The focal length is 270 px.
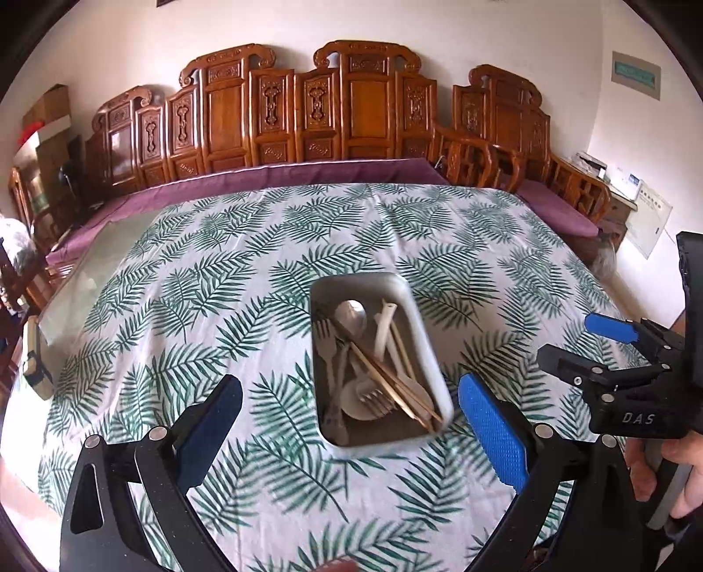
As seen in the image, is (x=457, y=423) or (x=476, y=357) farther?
(x=476, y=357)

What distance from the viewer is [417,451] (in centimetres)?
24.0

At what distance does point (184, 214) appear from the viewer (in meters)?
0.587

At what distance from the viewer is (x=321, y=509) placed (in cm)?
19.7

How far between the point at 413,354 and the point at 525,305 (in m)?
0.237

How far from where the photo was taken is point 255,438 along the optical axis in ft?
0.801

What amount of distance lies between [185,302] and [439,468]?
1.375 ft

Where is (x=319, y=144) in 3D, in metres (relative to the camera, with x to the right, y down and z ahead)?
(-0.155, -0.750, 1.152)

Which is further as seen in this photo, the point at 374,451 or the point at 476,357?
the point at 476,357

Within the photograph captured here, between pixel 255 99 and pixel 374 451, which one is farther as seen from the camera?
pixel 255 99

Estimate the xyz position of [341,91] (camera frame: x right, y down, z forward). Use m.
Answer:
(-0.046, -0.993, 1.015)

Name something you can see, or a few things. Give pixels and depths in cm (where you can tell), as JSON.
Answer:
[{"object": "glass-topped table", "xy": [88, 264]}, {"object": "metal spoon", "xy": [352, 313], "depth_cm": 32.1}, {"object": "tablecloth", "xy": [220, 273], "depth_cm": 42.1}, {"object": "grey rectangular tray", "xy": [420, 326], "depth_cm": 29.1}]

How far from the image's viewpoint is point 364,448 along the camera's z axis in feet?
0.652

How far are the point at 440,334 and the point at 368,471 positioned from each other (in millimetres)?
199

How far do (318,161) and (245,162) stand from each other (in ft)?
1.226

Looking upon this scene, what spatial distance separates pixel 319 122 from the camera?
42.95 inches

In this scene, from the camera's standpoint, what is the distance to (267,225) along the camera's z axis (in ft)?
1.739

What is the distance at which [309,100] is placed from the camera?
3.376ft
